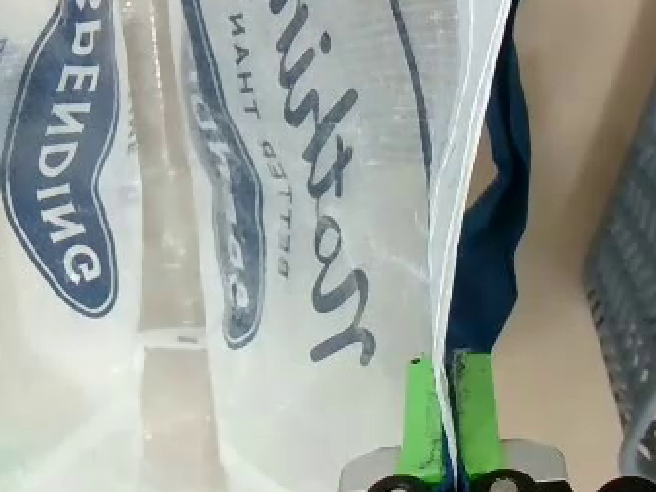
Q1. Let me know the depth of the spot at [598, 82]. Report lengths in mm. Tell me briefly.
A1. The spot at [598, 82] is at a depth of 289mm.

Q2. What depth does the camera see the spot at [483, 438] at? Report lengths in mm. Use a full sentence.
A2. The estimated depth of the spot at [483, 438] from the camera is 113mm.

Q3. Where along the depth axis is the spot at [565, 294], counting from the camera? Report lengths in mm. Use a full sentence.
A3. The distance between the lens and the spot at [565, 294] is 323mm.

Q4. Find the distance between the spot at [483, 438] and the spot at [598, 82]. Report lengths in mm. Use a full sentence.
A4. Taking depth into account, the spot at [483, 438] and the spot at [598, 82] are 224mm apart.

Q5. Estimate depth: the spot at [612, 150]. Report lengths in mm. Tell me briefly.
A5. The depth at the spot at [612, 150] is 297mm.

